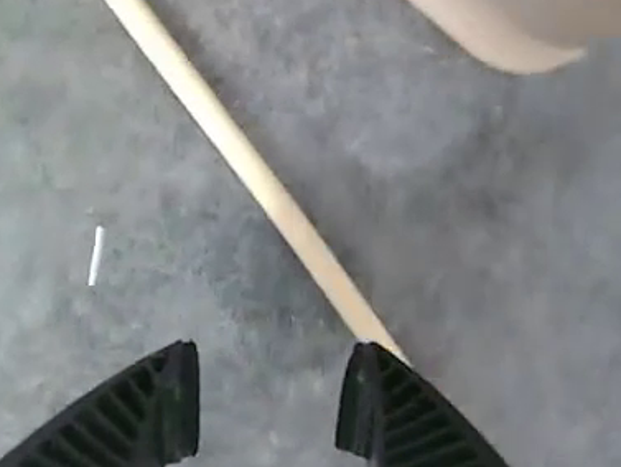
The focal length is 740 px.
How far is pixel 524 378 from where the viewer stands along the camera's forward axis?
0.17 metres

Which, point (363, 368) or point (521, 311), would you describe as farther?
point (521, 311)

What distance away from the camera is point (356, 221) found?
155 mm

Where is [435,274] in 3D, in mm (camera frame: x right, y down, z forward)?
(26, 9, 159)

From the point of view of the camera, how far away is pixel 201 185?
148 mm

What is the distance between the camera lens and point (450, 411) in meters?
0.11

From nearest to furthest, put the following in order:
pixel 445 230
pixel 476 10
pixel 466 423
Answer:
pixel 466 423 → pixel 476 10 → pixel 445 230

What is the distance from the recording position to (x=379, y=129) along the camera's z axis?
152mm

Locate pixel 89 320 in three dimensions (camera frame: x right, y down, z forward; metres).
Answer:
(-0.045, 0.018, 0.150)

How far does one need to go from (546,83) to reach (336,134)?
44 millimetres

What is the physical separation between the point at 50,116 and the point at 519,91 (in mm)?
94

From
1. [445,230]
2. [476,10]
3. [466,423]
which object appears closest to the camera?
[466,423]

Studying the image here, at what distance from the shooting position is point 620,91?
6.24 inches

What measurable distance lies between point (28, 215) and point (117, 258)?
0.02 meters

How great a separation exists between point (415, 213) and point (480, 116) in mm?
23

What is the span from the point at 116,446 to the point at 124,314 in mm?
52

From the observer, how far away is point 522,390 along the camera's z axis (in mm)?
167

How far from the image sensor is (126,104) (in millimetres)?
144

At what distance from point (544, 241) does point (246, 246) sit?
63 mm

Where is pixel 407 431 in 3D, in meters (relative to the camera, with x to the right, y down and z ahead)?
(0.014, 0.029, 0.109)

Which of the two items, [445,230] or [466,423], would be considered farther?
[445,230]

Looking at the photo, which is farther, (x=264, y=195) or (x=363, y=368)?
(x=264, y=195)

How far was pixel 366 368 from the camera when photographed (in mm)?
125
